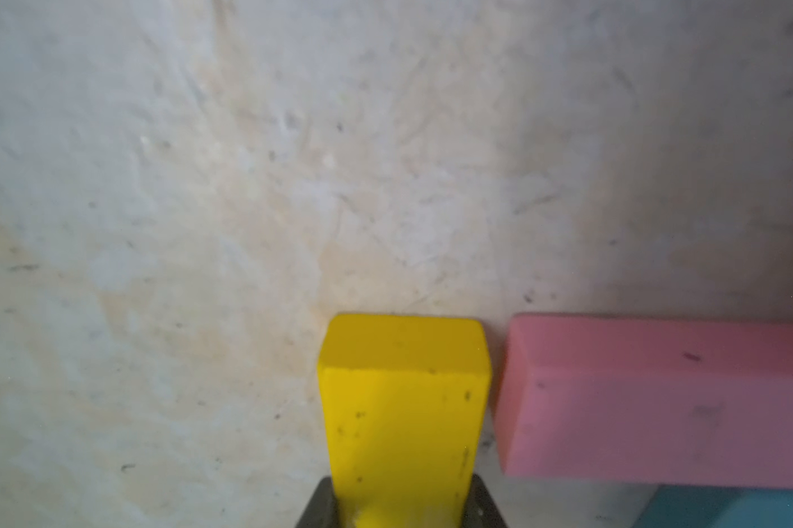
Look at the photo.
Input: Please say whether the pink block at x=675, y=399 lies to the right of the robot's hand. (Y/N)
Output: Y
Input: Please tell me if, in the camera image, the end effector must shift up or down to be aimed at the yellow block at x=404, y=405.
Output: Up
